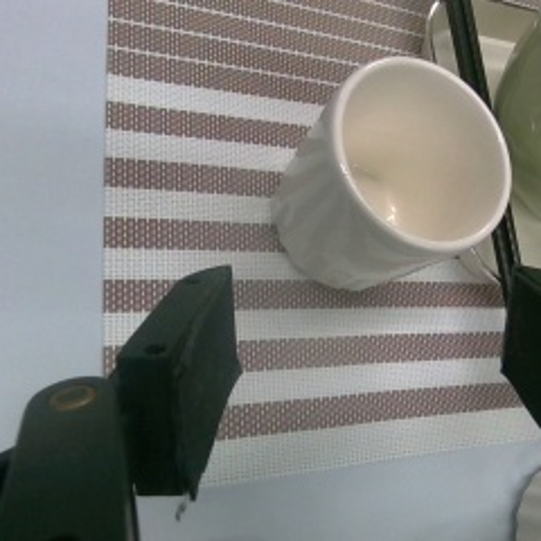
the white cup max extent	8cm.
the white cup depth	20cm.
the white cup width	6cm.
